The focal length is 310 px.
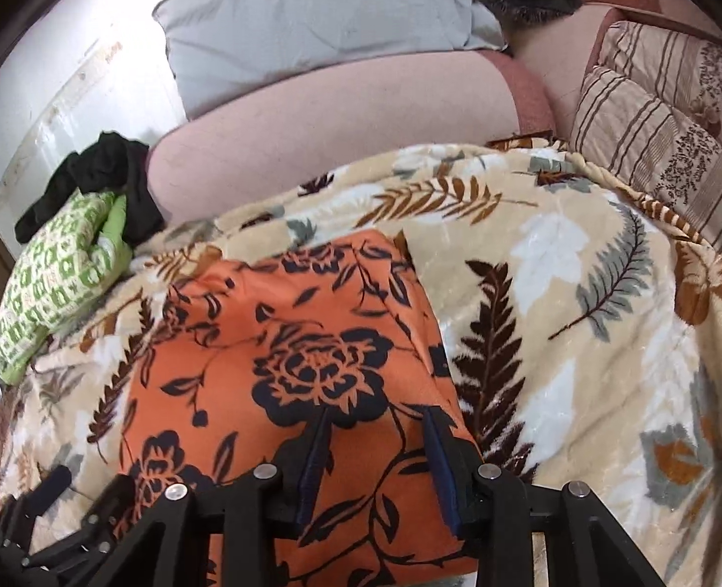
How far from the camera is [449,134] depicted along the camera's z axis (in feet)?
1.326

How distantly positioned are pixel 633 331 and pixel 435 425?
0.199m

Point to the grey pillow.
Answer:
(288, 36)

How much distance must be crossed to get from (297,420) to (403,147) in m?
0.403

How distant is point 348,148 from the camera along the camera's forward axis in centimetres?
41.6

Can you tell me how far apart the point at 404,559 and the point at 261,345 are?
14.9 cm

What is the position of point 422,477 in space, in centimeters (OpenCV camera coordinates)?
(2.5, 7.4, 10.6)

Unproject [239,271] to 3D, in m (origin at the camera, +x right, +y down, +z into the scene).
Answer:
(-0.108, -0.021, 0.260)

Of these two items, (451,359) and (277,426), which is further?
(451,359)

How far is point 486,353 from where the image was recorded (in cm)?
19.6

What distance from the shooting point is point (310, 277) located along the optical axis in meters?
0.236

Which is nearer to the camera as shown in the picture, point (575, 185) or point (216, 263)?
point (216, 263)

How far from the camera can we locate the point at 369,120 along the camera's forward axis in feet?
1.312

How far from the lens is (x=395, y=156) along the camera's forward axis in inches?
16.22

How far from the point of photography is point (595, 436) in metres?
0.128

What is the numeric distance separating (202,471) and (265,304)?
14.0 cm

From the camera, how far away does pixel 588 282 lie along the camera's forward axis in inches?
8.31

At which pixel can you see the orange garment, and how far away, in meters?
[288,350], 0.172 meters
